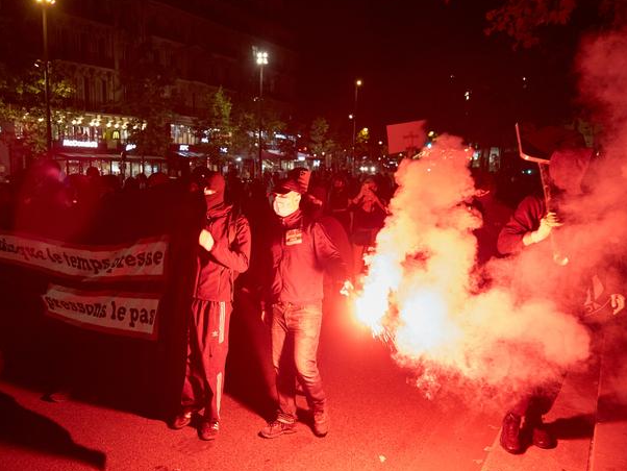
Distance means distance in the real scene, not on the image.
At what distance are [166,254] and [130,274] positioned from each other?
1.27 feet

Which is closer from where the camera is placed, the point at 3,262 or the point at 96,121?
the point at 3,262

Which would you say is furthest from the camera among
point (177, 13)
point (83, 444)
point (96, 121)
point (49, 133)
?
point (177, 13)

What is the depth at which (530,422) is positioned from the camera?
4.27 m

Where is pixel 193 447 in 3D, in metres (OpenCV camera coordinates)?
(-0.94, 1.65, 4.27)

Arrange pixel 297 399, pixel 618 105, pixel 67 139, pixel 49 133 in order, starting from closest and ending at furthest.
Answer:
pixel 297 399 < pixel 618 105 < pixel 49 133 < pixel 67 139

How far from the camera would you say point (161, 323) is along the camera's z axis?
12.8ft

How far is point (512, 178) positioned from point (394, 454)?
31376 millimetres

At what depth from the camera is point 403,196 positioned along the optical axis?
977 centimetres

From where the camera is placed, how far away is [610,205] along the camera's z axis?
4.24 m

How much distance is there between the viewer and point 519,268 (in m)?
4.30

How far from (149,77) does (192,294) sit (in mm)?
36562

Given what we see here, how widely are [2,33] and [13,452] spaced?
91.8ft

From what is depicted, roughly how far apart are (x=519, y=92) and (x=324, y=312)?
16967mm

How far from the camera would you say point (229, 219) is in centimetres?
433

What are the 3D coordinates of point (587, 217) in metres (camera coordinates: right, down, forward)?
(1.97, -0.13, 3.99)

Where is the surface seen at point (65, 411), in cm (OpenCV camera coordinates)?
(-218, 154, 479)

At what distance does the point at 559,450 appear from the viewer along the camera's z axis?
4208 millimetres

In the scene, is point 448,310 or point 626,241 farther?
point 448,310

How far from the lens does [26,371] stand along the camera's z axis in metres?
5.56

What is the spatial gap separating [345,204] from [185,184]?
24.9 feet

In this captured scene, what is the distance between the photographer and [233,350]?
6.73 meters

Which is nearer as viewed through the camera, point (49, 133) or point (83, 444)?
point (83, 444)
